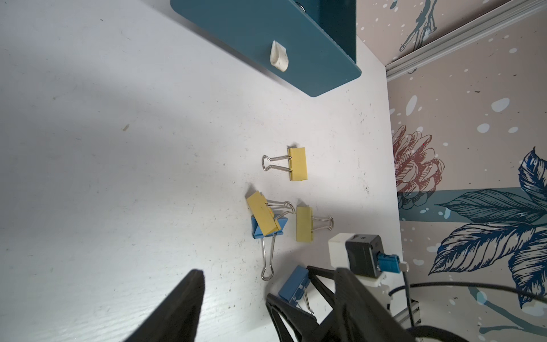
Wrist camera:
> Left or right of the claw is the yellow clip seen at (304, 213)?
I'd say right.
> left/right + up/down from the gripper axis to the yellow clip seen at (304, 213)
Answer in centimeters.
Go 5.6 centimeters right and 11.4 centimeters down.
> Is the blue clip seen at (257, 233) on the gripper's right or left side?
From what I can see, left.
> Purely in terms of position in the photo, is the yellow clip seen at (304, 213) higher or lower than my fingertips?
In the photo, the yellow clip seen at (304, 213) appears higher than the fingertips.
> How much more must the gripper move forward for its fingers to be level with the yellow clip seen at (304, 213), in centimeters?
Close to 18.3 centimeters.
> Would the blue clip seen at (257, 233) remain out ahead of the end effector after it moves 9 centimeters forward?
Yes.
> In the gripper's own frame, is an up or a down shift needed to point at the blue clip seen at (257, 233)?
Move down.
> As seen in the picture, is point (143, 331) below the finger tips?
Yes.
